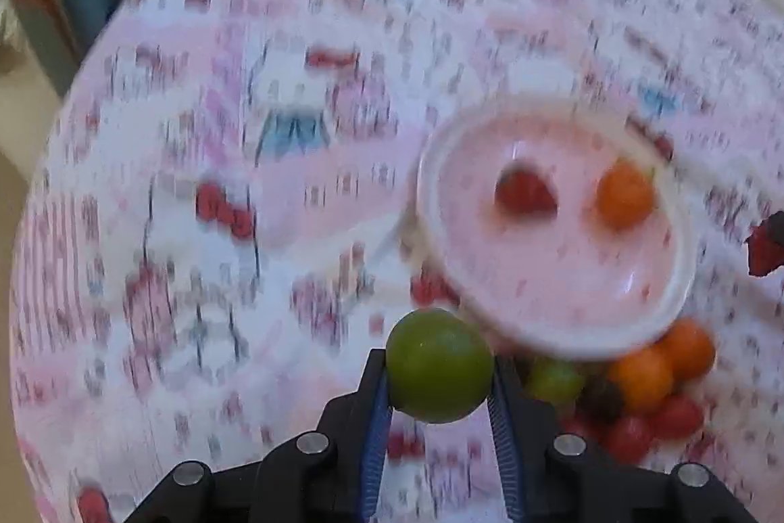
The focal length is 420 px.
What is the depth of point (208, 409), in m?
0.171
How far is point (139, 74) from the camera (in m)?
0.238
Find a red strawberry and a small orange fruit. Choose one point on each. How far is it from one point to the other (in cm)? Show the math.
Red strawberry: pixel (526, 190), depth ≈ 25.5 cm
Small orange fruit: pixel (623, 194), depth ≈ 26.2 cm
Difference in the image plane ≈ 7.1 cm
Depth difference = 26.2 − 25.5 = 0.7 cm
Distance = √(difference in the image plane² + depth difference²) = √(7.1² + 0.7²) = 7.1 cm
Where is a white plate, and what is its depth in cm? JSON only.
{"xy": [436, 204], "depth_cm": 25.1}
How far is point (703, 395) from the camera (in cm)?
22.5
